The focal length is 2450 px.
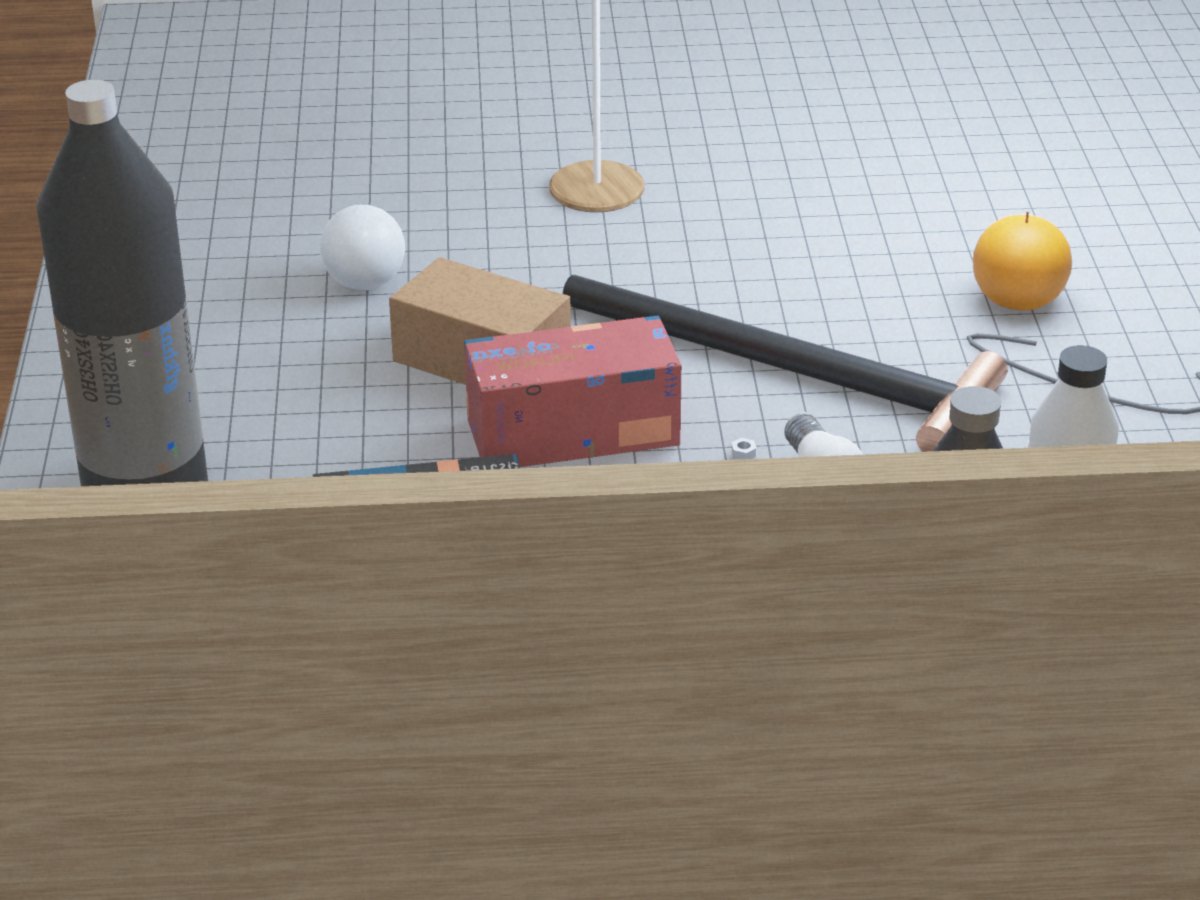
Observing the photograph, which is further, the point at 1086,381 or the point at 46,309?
the point at 46,309

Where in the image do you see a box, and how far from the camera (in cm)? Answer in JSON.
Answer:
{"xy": [574, 391], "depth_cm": 171.5}

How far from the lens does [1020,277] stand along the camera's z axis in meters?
1.866

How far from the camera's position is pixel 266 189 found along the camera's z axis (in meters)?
2.071

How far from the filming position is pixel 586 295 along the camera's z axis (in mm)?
1893

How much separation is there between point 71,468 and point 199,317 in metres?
0.210

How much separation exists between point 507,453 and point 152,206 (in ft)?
1.041

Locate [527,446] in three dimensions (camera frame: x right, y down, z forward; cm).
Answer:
(-5.1, -0.2, 173.3)

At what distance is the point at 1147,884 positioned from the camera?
3.631ft

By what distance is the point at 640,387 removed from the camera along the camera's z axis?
1726 mm

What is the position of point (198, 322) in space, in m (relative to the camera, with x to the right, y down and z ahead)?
(-0.311, -0.099, 1.901)

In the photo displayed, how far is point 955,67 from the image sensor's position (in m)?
2.249

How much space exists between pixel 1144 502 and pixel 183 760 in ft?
1.344

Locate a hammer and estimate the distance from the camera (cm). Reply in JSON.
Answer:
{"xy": [794, 353], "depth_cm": 182.3}

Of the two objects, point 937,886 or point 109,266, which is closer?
point 937,886

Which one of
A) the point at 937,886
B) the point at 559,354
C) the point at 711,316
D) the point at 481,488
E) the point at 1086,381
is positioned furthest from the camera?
the point at 711,316

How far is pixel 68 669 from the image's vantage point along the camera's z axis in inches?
39.17

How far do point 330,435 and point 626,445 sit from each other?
216 millimetres

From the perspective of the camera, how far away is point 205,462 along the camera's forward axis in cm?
171.6
